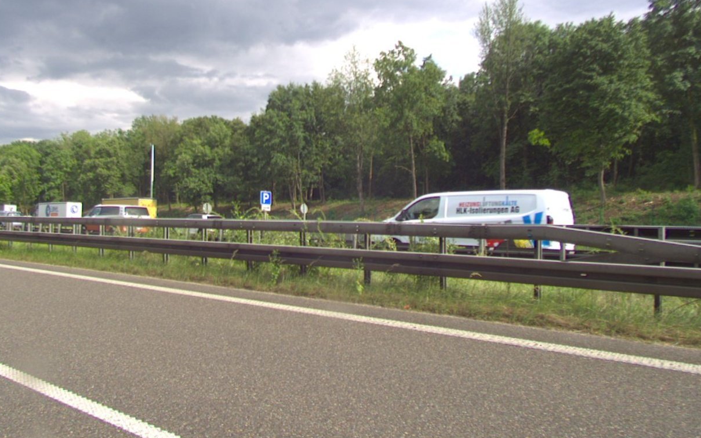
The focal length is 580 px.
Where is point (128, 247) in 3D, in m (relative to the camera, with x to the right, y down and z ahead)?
(-4.99, 0.63, 12.55)

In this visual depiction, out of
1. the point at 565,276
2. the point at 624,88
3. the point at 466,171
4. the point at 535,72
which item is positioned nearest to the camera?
the point at 565,276

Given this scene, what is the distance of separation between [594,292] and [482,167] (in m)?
67.9

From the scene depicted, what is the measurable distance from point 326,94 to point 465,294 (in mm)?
65373

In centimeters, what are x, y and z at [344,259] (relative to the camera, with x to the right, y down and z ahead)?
(-12, 63, 920)

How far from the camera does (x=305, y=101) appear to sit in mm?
70621

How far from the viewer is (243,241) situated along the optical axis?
38.5 feet

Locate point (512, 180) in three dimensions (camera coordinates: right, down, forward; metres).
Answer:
(16.18, -3.87, 60.96)

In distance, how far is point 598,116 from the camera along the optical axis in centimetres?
3759

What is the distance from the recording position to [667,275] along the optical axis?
6655mm

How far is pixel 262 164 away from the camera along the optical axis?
2638 inches

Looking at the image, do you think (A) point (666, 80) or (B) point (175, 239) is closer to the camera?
(B) point (175, 239)

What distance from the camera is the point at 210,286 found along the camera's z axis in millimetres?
10166

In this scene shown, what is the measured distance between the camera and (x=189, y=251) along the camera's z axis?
11406 mm

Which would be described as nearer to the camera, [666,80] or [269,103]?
[666,80]

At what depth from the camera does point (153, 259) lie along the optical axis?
13163 mm

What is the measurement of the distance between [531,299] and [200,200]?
6921 cm

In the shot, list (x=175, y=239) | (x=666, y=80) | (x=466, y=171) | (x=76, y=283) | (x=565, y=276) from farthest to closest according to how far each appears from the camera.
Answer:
(x=466, y=171), (x=666, y=80), (x=175, y=239), (x=76, y=283), (x=565, y=276)

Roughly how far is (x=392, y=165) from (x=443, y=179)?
10036mm

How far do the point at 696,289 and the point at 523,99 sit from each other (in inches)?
2036

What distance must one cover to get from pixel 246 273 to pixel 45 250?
8598 mm

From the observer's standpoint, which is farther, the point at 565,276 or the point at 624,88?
the point at 624,88

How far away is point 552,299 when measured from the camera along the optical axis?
772cm
